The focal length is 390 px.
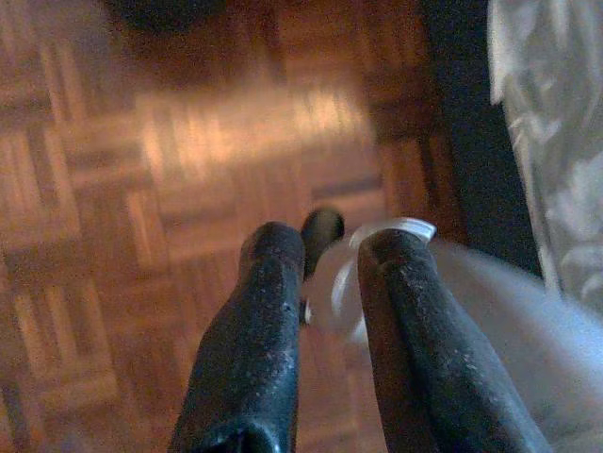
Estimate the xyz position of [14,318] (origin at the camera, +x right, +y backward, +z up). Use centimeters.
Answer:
(-47.5, -61.8, -15.2)

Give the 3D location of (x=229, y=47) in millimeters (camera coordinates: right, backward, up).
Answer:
(-122, -620, 293)

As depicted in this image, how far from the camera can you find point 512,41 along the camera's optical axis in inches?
17.35

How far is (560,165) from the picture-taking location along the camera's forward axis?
412 mm

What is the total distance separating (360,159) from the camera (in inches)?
25.09

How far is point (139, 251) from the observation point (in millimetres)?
621

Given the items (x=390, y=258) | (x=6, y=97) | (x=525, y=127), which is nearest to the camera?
(x=390, y=258)

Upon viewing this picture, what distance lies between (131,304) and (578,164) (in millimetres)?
647

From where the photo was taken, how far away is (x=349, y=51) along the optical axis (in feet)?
2.080

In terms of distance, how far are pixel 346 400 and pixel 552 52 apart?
1.890 ft

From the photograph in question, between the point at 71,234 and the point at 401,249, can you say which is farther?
the point at 71,234

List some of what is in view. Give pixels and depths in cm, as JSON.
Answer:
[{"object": "wooden parquet floor", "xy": [142, 189], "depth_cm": 61.7}]

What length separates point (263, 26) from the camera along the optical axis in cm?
62.3

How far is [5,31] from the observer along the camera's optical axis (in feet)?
1.966

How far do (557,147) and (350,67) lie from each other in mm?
349

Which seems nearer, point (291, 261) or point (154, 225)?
point (291, 261)

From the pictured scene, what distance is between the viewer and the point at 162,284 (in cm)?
62.6

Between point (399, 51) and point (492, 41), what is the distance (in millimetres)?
199
